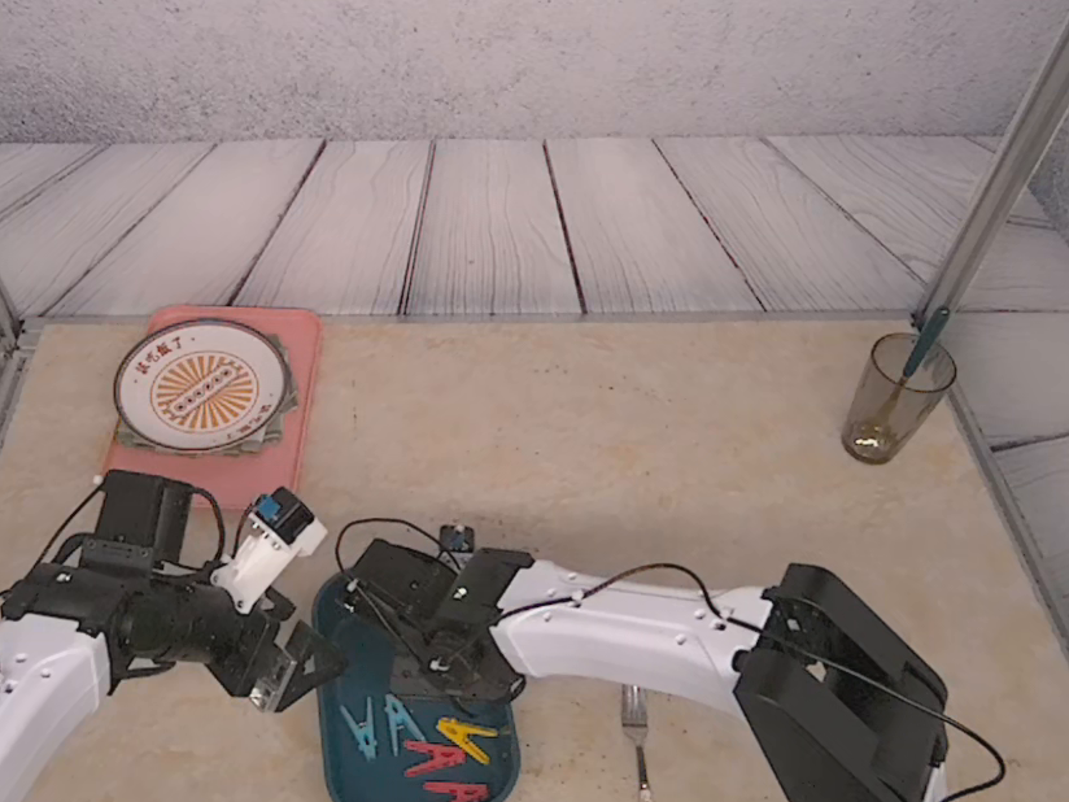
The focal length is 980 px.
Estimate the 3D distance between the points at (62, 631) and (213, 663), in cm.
17.2
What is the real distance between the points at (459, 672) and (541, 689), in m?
0.287
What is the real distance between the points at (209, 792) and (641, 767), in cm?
38.3
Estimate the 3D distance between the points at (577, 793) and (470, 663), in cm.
29.2
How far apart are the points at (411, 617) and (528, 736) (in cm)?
26.7
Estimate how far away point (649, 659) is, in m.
0.558
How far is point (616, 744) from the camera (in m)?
0.892
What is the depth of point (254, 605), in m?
0.729
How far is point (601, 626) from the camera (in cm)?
58.4
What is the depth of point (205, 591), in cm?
73.3
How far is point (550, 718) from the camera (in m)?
0.909
